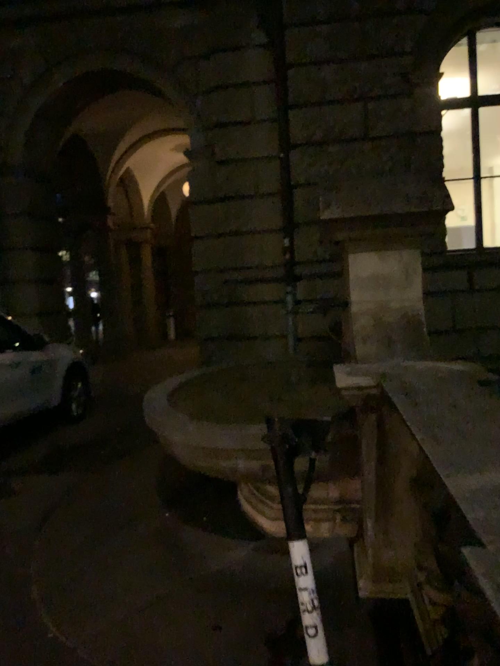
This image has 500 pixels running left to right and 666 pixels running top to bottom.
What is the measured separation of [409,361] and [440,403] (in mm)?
795

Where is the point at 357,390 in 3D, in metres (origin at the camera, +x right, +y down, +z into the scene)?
(0.49, 0.29, 2.53)

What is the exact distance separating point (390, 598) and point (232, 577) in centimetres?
84

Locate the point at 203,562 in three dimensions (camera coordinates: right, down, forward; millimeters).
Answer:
(-252, 1302, 3078)

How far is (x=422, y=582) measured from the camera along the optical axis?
2.25 m

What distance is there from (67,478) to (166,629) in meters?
2.43

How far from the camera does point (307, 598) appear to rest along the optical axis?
4.51 feet

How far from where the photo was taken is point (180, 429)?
3.07 meters

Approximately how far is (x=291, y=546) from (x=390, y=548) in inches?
50.1

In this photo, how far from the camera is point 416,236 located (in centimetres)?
316

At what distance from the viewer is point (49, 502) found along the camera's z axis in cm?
412

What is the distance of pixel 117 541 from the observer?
3391mm

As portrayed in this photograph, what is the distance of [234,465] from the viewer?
2.77 m

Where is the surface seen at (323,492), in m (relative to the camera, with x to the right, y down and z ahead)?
(0.43, 0.97, 3.28)

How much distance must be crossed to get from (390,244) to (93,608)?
2450 mm

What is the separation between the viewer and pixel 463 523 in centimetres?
182

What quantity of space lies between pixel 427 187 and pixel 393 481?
1.76 m

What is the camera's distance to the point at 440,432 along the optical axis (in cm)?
155
